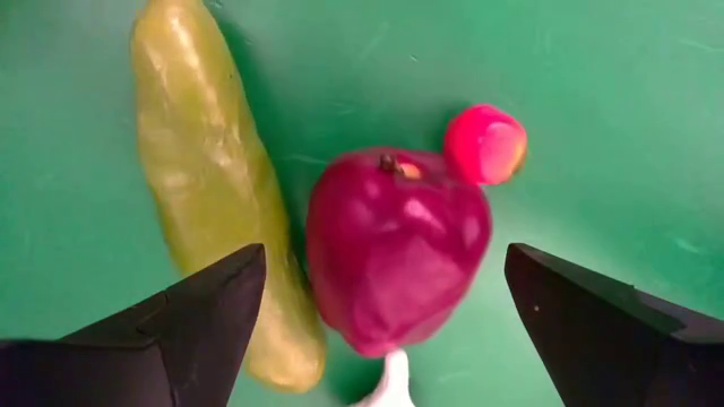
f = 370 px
**Question:** Which side of the cucumber seen at x=221, y=180 is the small red fruit seen at x=484, y=144 on, right or left?
**Answer:** right

**Question:** If the arm slides the cucumber seen at x=221, y=180 to the left in the image, does that move it away from or toward the small red fruit seen at x=484, y=144?
**Answer:** away from

